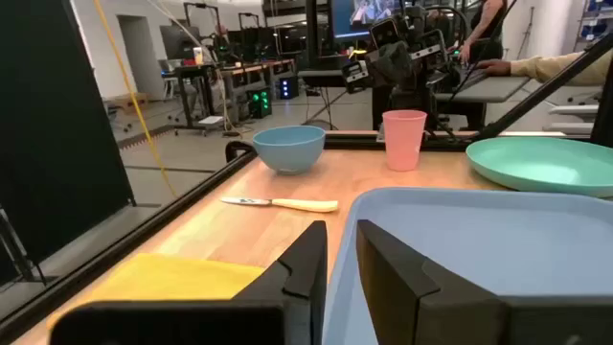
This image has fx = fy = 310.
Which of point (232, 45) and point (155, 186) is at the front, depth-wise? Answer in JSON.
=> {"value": "point (155, 186)"}
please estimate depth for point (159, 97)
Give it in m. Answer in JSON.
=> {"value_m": 5.41}
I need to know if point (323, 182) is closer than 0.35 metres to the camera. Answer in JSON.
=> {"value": false}
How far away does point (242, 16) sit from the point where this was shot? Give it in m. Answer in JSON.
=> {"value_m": 4.83}
